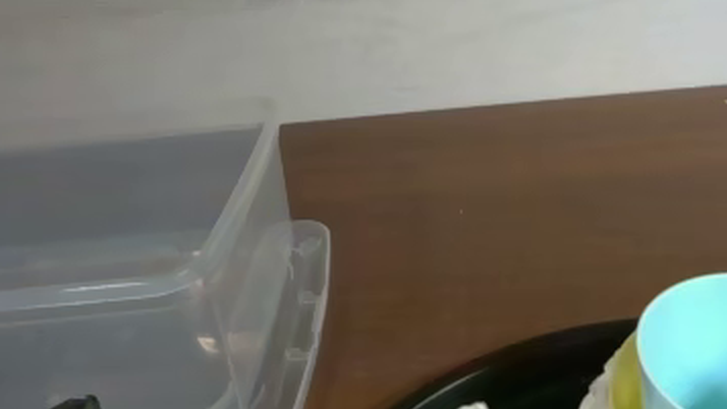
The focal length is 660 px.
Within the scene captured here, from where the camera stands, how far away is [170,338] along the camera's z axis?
28.2 centimetres

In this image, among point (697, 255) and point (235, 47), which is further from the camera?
point (235, 47)

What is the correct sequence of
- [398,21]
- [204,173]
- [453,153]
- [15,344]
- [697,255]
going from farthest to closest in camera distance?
[398,21]
[453,153]
[204,173]
[697,255]
[15,344]

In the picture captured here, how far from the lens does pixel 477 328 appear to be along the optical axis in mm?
359

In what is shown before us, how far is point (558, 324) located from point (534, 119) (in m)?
0.269

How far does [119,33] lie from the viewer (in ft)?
2.052

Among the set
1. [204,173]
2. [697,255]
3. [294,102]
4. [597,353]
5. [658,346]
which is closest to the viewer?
[658,346]

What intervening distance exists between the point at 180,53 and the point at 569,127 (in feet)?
1.179

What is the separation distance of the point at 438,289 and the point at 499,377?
0.093 m

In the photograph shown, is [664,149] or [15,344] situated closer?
[15,344]

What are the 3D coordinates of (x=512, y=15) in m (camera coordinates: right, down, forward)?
(0.133, -0.168, 0.574)

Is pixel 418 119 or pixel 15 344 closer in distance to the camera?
pixel 15 344

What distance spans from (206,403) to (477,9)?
40.7 centimetres

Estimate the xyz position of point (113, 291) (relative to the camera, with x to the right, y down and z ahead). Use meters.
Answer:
(-0.093, 0.033, 0.260)

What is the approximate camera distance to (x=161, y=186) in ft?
1.441

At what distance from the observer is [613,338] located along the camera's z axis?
0.317 m

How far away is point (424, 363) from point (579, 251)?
13.0 centimetres

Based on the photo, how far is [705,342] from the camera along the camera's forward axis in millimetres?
256

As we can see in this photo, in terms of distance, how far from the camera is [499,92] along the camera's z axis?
612 millimetres

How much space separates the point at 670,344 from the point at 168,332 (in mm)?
202

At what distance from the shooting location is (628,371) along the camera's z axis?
0.826 ft

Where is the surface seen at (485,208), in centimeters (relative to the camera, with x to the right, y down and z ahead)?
(8.7, 0.3, 46.2)

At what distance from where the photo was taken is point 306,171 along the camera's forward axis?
553 mm
